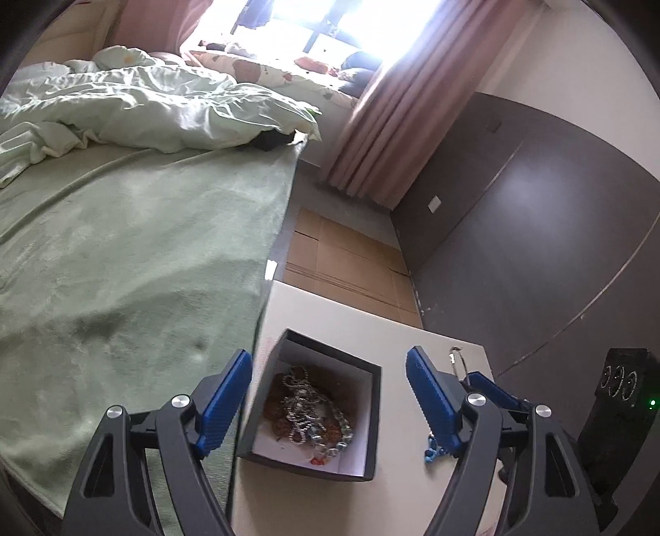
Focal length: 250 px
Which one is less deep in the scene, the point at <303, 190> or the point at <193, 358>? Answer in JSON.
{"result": "point at <193, 358>"}
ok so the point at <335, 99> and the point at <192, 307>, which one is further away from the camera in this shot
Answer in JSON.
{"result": "point at <335, 99>"}
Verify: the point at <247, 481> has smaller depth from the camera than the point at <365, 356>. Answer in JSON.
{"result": true}
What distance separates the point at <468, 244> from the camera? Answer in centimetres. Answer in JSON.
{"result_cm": 103.0}
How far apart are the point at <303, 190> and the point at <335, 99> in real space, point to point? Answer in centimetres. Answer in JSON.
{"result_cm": 65.4}
